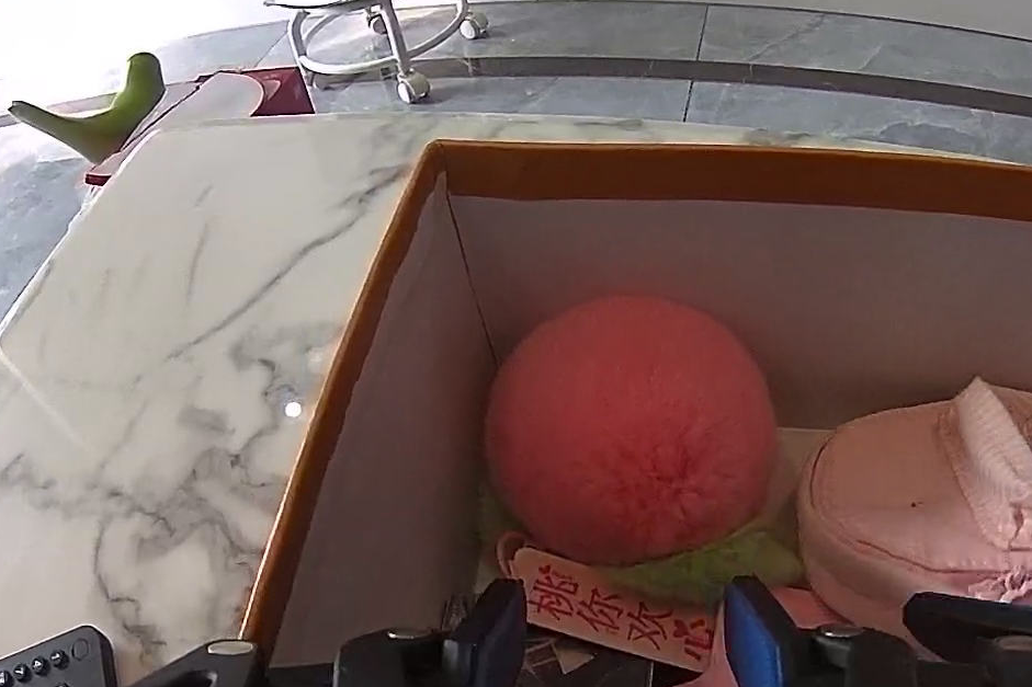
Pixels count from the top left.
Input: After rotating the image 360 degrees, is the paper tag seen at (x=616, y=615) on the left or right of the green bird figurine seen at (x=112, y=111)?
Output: Right
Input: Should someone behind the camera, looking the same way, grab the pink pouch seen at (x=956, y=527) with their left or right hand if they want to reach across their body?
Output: Left
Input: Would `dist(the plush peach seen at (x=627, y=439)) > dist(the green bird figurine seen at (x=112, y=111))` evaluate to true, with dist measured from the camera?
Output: No
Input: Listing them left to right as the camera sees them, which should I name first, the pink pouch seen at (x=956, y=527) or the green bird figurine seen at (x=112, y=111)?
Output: The green bird figurine
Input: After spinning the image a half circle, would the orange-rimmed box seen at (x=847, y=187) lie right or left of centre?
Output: Left
